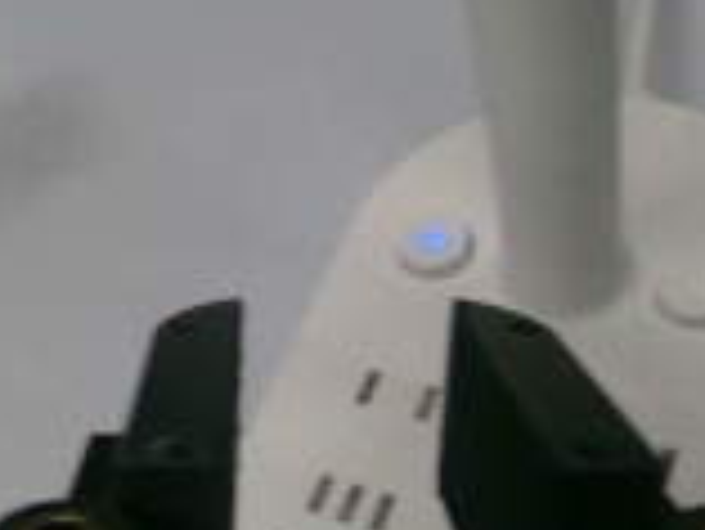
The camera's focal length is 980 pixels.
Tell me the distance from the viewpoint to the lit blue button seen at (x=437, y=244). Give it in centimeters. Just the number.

21

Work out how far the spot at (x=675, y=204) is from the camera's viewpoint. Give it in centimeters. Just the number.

21

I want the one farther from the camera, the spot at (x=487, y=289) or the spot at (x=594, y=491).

spot at (x=487, y=289)

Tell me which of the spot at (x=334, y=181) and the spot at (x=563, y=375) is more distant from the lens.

spot at (x=334, y=181)

